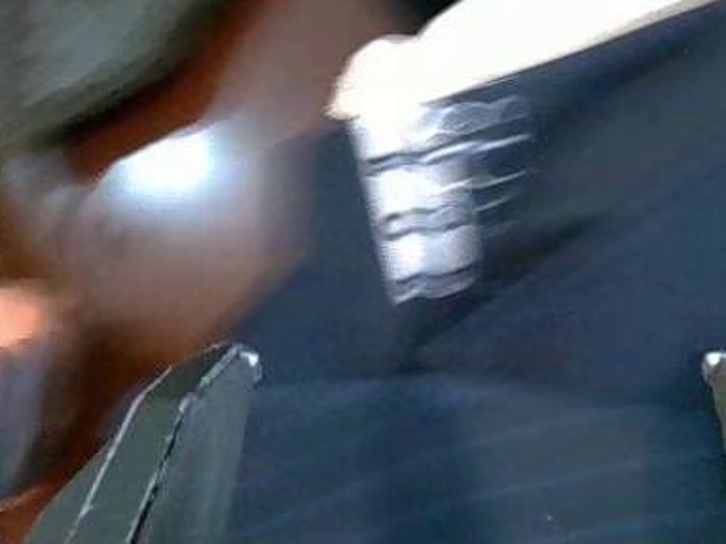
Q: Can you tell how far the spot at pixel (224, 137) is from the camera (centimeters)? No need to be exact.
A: roughly 38 cm
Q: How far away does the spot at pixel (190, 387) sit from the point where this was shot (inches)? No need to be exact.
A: roughly 3 in
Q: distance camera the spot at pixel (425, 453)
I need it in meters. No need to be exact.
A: roughly 0.12 m
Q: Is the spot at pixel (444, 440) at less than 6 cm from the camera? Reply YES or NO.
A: NO
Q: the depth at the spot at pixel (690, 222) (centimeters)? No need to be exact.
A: roughly 10 cm
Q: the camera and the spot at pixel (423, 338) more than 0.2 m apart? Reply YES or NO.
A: NO
